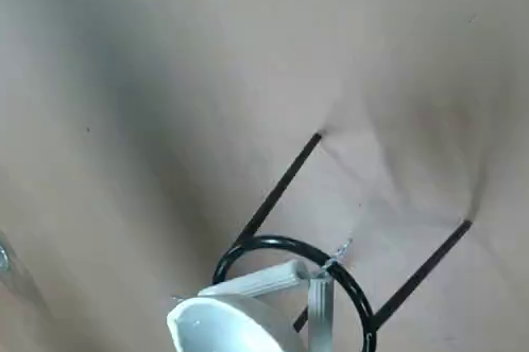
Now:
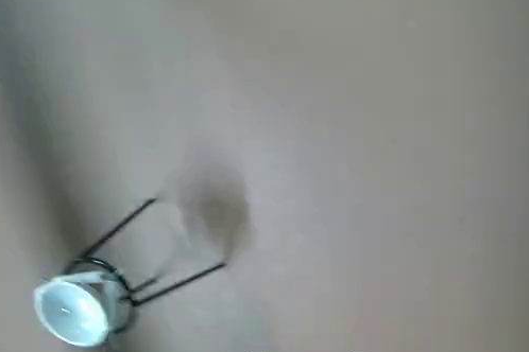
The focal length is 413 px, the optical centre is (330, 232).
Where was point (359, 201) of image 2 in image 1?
out of view
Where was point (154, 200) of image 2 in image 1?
[322, 135]
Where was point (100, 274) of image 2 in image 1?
[290, 268]
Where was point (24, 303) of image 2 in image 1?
[155, 333]
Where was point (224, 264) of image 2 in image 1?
[470, 222]
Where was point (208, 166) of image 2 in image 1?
[428, 31]
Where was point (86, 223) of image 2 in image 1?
[215, 202]
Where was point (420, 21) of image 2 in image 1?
out of view
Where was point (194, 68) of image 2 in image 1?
out of view
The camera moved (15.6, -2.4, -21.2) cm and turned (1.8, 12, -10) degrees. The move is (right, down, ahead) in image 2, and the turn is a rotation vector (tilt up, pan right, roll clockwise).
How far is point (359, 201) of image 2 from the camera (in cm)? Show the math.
In image 1: out of view, so can't triangulate
Depth by eye ≈ 41.2 cm
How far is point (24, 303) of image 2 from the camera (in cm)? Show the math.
In image 1: (155, 333)
Lens distortion: small
With the camera's turn undone = (155, 333) rotated by (-1.8, -12, 10) degrees = (20, 316)
Shift in y = 316 - 303 = 13 px
Pixels from centre = 316 - 232 = 84 px
Depth = (focal length · move down - pixels from centre · move ahead) / shift = (413 · (-2.4) - 84 · (-21.2)) / 13 = (-991.2 - (-1780.8)) / 13 = 789.6 / 13 = 60.7 cm
